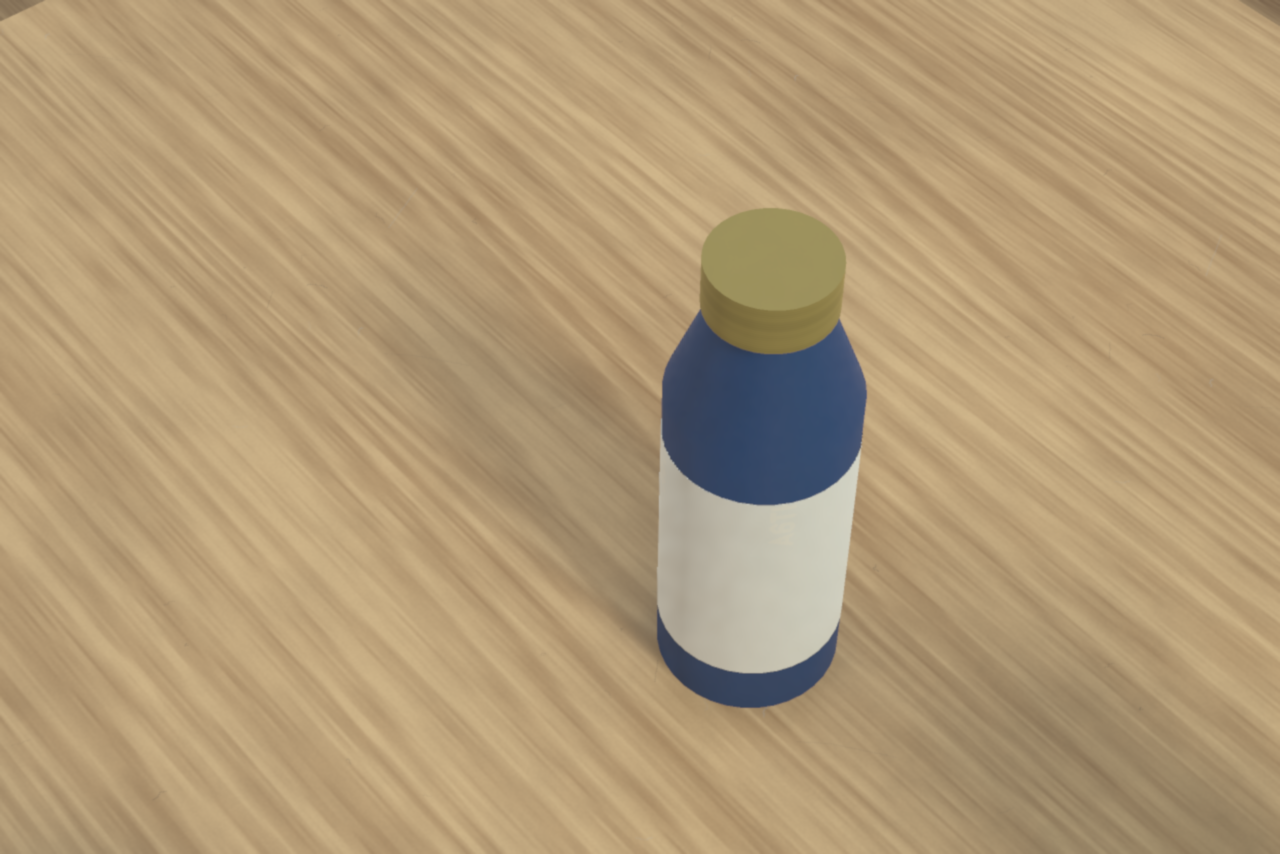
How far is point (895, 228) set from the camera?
0.672m

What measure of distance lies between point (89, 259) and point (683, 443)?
0.237 metres

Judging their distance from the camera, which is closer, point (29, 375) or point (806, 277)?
point (806, 277)

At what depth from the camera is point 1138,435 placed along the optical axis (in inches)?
24.43

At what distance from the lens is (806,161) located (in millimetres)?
690

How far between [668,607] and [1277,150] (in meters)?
0.266

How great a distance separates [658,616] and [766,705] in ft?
0.112

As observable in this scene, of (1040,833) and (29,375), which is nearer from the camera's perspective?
(1040,833)

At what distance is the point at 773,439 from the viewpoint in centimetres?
49.0

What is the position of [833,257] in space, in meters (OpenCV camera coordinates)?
(0.040, -0.035, 0.478)

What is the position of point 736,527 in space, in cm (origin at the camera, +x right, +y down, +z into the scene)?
(2.1, 2.2, 51.0)

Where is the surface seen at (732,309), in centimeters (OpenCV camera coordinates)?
(1.9, -2.4, 47.1)

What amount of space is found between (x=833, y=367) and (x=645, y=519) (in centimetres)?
12.4

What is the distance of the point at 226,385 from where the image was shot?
2.067ft

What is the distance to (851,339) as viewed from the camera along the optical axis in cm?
64.3

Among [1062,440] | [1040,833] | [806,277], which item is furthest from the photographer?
[1062,440]

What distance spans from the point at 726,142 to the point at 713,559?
209 millimetres

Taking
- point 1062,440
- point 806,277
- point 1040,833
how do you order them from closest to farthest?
1. point 806,277
2. point 1040,833
3. point 1062,440

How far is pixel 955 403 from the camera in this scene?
62.8cm

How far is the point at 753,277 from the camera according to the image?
0.474 m

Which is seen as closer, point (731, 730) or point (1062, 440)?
point (731, 730)

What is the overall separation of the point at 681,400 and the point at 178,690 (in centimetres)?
15.6

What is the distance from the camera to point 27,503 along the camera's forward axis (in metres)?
0.603
